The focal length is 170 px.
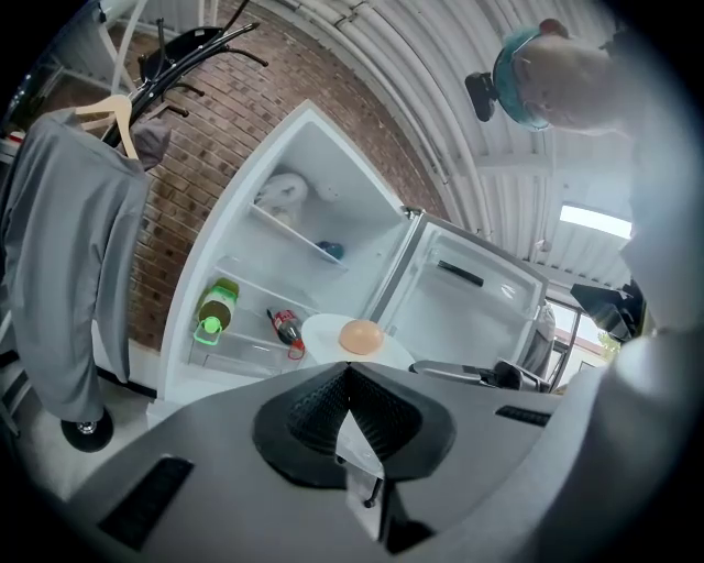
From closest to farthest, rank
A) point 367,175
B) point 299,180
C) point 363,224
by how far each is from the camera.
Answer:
point 367,175, point 299,180, point 363,224

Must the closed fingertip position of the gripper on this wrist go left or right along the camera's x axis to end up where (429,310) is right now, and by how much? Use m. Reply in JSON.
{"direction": "right", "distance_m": 0.211}

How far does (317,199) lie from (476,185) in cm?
153.1

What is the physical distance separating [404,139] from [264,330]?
1732mm

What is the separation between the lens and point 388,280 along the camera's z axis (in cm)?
48.1

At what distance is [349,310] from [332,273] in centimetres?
20.8

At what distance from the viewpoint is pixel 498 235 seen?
1.990 metres

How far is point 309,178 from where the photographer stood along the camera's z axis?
52.0 centimetres

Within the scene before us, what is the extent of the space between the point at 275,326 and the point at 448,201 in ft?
6.658

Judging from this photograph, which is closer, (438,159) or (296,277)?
(296,277)

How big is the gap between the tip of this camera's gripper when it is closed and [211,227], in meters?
0.338

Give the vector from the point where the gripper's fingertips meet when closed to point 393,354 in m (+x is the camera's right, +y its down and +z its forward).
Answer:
(0.046, 0.040, 0.089)

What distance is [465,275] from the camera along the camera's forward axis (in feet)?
1.166

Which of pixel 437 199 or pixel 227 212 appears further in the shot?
pixel 437 199

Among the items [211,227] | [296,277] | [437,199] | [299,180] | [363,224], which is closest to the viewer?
[211,227]

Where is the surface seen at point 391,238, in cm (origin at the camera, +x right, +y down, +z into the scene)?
(13.7, -14.9, 54.3)

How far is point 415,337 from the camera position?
16.77 inches

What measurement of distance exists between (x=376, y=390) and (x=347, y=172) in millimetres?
508

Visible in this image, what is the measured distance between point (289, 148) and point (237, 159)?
0.458m

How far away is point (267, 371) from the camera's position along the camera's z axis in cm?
52.3

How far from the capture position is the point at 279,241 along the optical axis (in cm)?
71.1

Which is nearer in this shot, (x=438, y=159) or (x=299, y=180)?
(x=299, y=180)

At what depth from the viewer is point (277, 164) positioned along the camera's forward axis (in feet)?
1.532

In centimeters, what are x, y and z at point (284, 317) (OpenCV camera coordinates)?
(-24.8, 13.2, 59.0)

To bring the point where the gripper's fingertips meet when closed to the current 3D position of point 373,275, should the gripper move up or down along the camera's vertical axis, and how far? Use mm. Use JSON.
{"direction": "up", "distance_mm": 75}

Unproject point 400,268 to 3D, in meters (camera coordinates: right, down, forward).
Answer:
(0.146, -0.039, 0.471)

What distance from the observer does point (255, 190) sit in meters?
0.392
